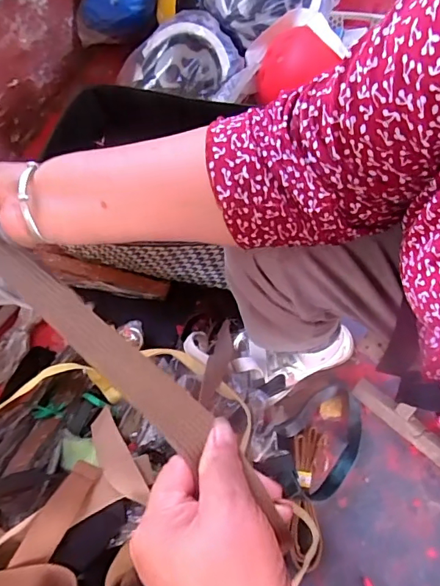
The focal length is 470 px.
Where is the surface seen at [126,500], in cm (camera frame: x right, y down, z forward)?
(-11.2, 25.4, 61.9)

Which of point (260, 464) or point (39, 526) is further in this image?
point (260, 464)

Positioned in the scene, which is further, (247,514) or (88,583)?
(88,583)

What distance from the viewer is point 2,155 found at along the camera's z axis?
3.518ft

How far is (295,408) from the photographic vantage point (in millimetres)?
767

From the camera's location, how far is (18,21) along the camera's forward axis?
970mm

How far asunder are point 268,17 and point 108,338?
970 millimetres

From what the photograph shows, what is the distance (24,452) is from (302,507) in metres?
0.398

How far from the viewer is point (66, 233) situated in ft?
1.216

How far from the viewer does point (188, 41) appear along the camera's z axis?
0.964 m

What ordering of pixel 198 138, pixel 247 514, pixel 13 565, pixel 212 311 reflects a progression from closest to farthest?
pixel 247 514 < pixel 198 138 < pixel 13 565 < pixel 212 311

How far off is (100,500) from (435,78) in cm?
59.9

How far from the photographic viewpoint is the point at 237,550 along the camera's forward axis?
228 millimetres

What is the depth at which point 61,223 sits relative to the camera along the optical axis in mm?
367

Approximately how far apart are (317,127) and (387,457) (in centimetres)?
62.5

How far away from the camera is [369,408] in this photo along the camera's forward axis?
771 mm

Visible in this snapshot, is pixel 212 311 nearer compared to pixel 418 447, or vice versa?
pixel 418 447

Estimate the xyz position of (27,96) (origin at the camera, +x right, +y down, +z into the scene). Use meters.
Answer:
(-0.429, -0.446, 1.067)

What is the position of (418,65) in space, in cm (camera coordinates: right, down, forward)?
(9.7, -11.1, 21.0)

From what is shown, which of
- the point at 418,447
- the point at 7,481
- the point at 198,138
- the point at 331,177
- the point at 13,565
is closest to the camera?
the point at 331,177

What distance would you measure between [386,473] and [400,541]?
0.306 feet

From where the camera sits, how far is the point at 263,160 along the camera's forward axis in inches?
13.05

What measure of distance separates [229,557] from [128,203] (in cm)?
24.1
